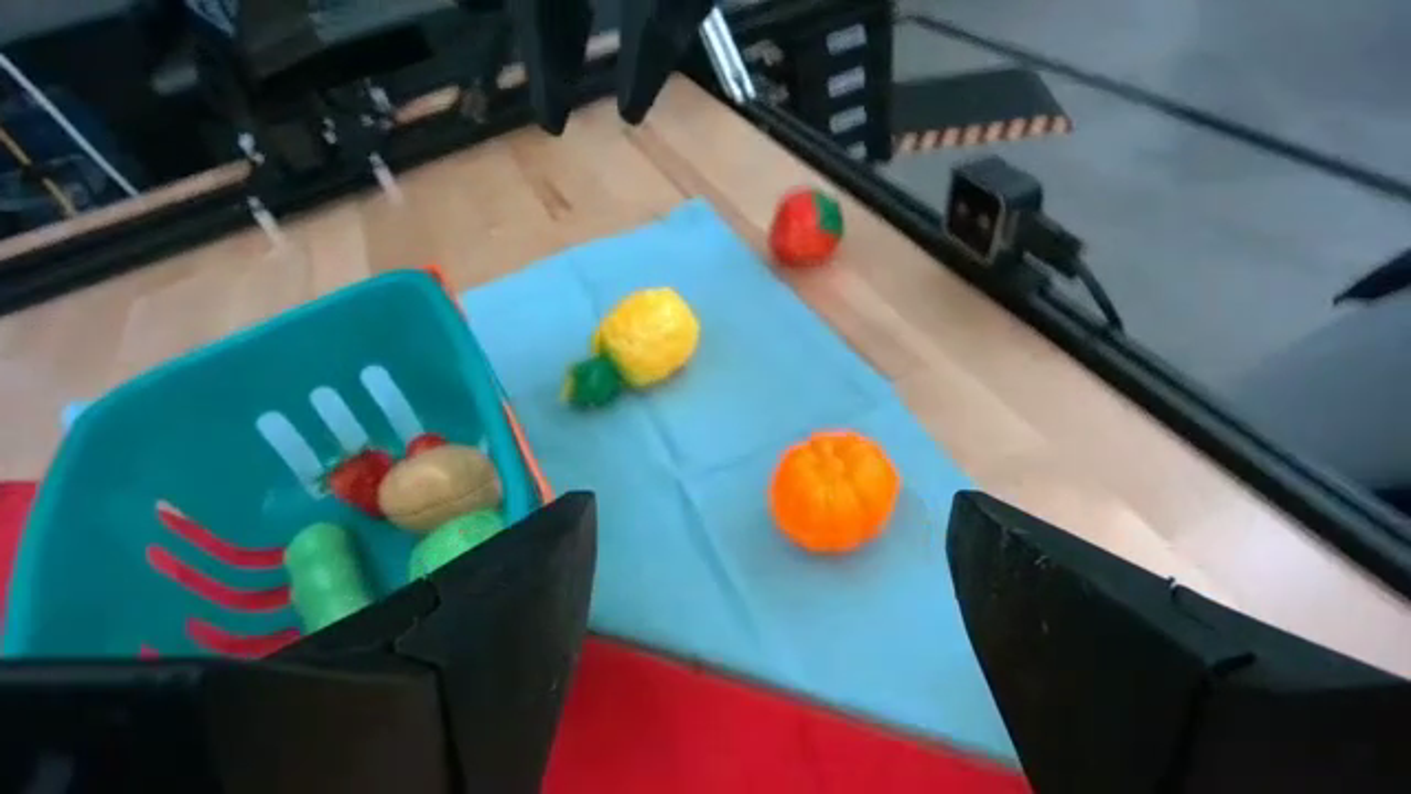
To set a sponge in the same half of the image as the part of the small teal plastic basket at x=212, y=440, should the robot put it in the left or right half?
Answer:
Left
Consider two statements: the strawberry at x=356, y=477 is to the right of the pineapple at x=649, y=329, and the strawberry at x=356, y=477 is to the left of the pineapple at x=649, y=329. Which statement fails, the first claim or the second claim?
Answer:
The first claim
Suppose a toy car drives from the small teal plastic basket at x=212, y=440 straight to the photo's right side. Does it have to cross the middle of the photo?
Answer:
Yes
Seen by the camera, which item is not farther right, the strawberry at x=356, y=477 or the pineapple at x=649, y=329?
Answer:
The strawberry
